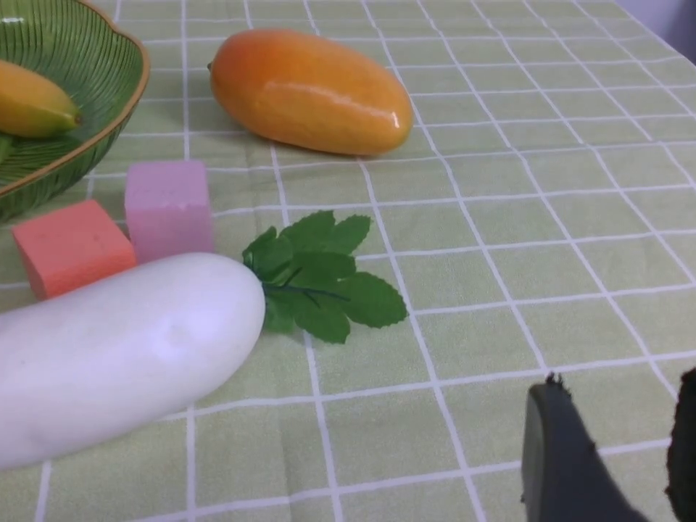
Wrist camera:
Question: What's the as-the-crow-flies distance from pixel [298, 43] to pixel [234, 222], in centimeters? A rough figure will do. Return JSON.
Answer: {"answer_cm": 11}

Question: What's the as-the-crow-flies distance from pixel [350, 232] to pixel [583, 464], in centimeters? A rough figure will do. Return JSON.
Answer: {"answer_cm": 19}

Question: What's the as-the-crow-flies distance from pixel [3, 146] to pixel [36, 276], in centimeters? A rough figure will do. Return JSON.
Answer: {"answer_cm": 14}

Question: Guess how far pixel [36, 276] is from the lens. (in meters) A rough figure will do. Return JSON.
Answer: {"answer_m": 0.26}

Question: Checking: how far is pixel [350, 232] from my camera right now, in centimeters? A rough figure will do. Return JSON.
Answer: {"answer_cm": 27}

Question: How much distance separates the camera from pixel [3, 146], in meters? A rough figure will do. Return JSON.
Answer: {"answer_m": 0.37}

